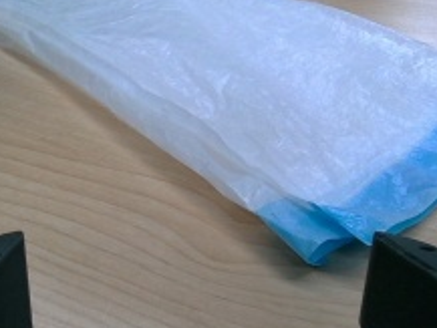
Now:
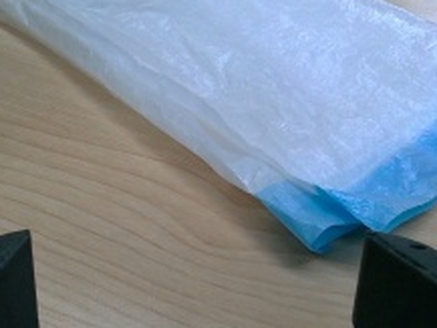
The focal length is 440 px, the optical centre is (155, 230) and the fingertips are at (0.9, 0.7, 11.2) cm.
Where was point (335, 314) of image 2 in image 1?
[333, 323]
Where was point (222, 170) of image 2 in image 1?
[224, 188]
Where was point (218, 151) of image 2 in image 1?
[220, 171]
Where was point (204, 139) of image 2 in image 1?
[206, 160]
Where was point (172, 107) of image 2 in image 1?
[176, 130]
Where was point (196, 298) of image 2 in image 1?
[202, 310]
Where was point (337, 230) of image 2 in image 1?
[332, 244]
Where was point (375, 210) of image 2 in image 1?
[368, 224]
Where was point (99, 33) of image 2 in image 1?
[104, 60]
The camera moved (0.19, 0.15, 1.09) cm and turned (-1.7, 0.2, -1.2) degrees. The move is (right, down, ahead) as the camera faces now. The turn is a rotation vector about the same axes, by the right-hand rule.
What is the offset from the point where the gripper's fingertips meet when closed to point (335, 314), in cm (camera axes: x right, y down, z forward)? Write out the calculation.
Same point in image 1: (333, 323)
Lens distortion: small
Corrected for the turn = (333, 323) rotated by (1.7, -0.2, 1.2) degrees = (328, 313)
Parallax in x = 328 - 335 = -7 px, too small to triangulate
Estimated depth ≈ 14.2 cm
Right of the camera = (x - centre x) * depth / focal length = (335 - 155) * 14.2 / 440 = 5.8 cm
Down from the camera = (y - centre y) * depth / focal length = (314 - 230) * 14.2 / 440 = 2.7 cm
Offset = (right, down, depth) - fingertips = (5.8, 2.7, 14.2) - (0.9, 0.7, 11.2) = (4.9, 2.0, 3.0) cm
Is that point where the fingertips would close? no
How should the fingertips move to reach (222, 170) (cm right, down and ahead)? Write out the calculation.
Same point in image 1: (224, 188)
Lens distortion: small
Corrected for the turn = (224, 188) rotated by (1.7, -0.2, 1.2) degrees = (224, 176)
Parallax in y = 176 - 170 = 6 px, too small to triangulate
Estimated depth ≈ 17.7 cm
Right of the camera = (x - centre x) * depth / focal length = (222 - 155) * 17.7 / 440 = 2.7 cm
Down from the camera = (y - centre y) * depth / focal length = (170 - 230) * 17.7 / 440 = -2.4 cm
Offset = (right, down, depth) - fingertips = (2.7, -2.4, 17.7) - (0.9, 0.7, 11.2) = (1.8, -3.1, 6.5) cm
Is that point where the fingertips would close? no
